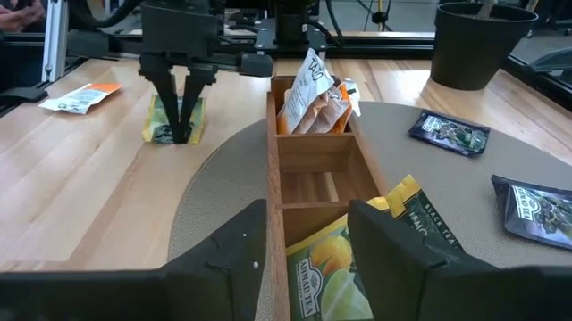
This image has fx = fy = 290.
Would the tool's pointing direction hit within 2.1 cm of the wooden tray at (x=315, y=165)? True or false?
false
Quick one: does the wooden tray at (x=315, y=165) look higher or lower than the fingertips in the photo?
higher
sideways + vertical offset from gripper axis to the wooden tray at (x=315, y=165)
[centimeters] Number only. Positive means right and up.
[1.7, -3.7]
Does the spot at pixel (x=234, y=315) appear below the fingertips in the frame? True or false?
true
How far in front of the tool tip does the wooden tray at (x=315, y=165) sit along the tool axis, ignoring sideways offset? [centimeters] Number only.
14.3
